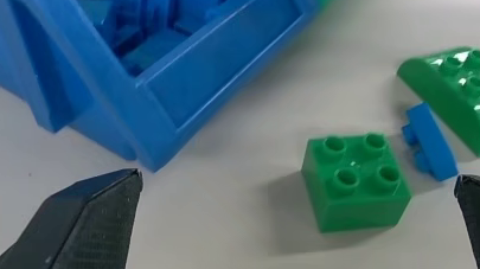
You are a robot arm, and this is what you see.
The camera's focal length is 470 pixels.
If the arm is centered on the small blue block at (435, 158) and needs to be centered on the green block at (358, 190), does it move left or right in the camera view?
left
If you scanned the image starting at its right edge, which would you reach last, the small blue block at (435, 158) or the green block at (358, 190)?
the green block
